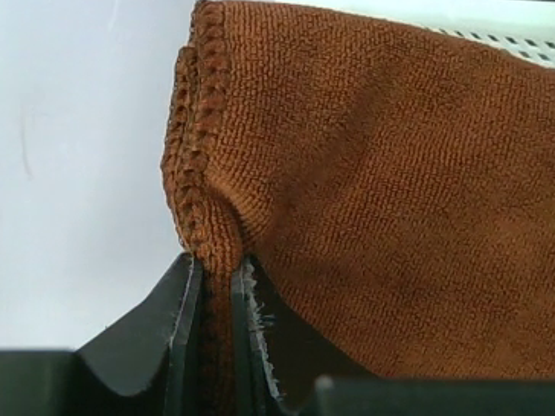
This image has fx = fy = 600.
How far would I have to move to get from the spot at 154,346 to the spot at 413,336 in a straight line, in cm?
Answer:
8
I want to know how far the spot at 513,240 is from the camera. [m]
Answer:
0.15
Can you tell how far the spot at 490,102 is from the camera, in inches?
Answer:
6
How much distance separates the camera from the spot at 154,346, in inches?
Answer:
3
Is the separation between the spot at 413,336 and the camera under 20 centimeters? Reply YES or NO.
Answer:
YES
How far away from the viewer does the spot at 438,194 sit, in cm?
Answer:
14
